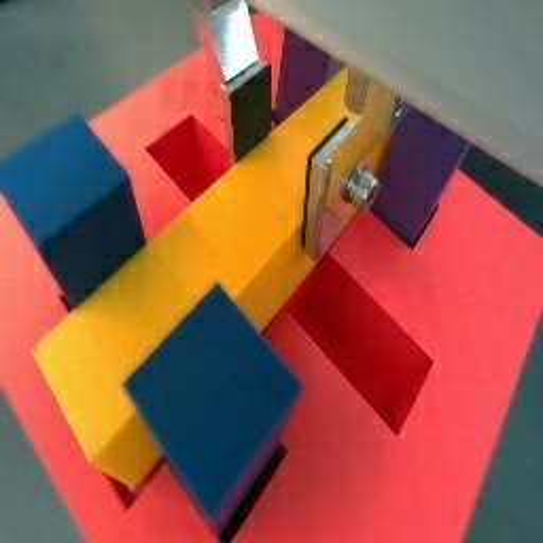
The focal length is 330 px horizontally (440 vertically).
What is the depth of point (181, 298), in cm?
10.8
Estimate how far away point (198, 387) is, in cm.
7.8
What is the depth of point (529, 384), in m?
0.211
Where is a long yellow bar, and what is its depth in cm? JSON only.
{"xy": [242, 236], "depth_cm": 12.0}
